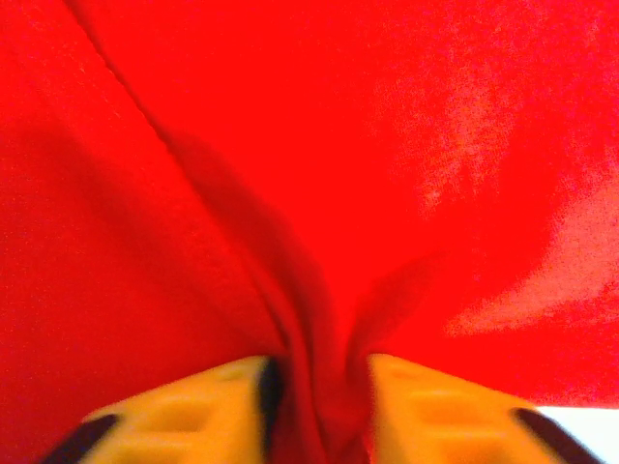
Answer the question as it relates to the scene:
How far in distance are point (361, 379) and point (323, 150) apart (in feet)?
0.183

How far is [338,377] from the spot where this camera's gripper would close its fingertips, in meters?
0.006

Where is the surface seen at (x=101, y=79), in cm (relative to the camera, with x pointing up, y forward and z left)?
(3.2, 7.9, 4.4)

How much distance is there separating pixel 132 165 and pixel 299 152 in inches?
1.42

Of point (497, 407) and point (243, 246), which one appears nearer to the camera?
point (497, 407)

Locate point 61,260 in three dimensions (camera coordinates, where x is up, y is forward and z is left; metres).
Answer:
(-0.007, 0.086, 0.057)

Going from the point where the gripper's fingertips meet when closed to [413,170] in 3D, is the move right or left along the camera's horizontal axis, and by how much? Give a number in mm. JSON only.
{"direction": "right", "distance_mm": 23}

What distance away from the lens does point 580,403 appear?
10.2cm

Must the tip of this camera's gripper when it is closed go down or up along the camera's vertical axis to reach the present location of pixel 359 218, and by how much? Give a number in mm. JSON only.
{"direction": "up", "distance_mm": 38}

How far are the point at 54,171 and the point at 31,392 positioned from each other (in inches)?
2.04

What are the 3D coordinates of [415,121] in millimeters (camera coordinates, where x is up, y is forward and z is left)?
(25, 87, -24)

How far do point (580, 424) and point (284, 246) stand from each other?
0.099 metres

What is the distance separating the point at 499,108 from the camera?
9.2 centimetres

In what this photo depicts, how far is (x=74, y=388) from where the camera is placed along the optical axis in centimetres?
8.9

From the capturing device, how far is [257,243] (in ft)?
0.299

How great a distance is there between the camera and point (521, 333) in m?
0.100

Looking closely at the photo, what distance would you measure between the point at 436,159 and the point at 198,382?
7.1cm

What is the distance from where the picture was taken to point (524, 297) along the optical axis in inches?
3.86

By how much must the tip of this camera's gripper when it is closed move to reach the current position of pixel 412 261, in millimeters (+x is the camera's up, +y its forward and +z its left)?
(27, 2, -24)

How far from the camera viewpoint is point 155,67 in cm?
8.1

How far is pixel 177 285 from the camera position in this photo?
0.300 feet

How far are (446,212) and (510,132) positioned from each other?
25 mm

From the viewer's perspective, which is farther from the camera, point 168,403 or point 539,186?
point 539,186

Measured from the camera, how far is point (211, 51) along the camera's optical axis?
0.080 metres
